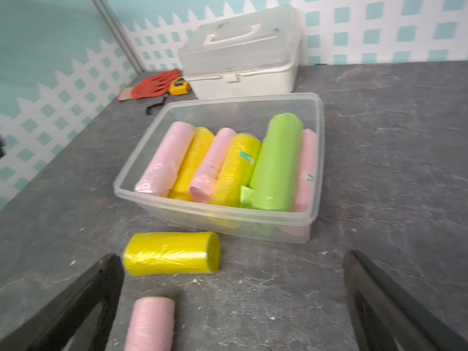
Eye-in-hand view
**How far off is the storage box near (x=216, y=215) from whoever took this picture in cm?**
About 27.3 cm.

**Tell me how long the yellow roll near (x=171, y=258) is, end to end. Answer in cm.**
About 13.7 cm.

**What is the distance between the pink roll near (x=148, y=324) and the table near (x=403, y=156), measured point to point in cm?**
About 40.3 cm.

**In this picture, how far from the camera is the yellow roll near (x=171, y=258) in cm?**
About 30.2 cm.

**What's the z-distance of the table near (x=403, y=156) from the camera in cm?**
About 34.1 cm.

